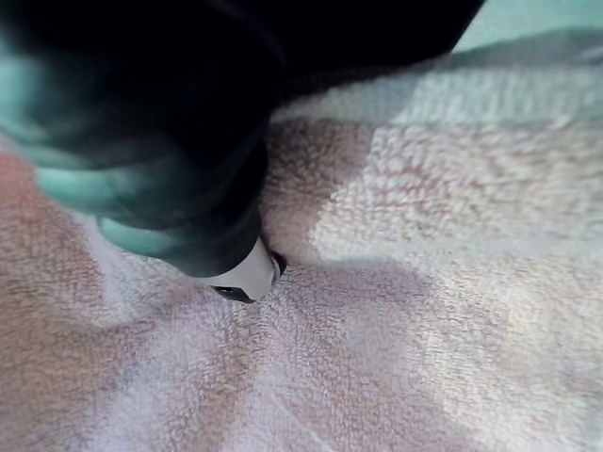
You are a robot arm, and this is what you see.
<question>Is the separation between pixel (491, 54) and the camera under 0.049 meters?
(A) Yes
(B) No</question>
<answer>B</answer>
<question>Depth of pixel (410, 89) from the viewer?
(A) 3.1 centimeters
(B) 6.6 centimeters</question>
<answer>B</answer>
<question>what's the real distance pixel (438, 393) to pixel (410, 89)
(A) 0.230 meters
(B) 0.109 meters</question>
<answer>B</answer>
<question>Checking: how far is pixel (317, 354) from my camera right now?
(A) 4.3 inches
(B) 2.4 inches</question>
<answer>A</answer>
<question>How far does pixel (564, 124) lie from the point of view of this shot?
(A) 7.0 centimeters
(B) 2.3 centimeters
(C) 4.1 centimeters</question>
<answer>A</answer>
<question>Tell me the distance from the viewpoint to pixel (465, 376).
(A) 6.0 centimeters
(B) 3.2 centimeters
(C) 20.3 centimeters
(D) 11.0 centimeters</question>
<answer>D</answer>
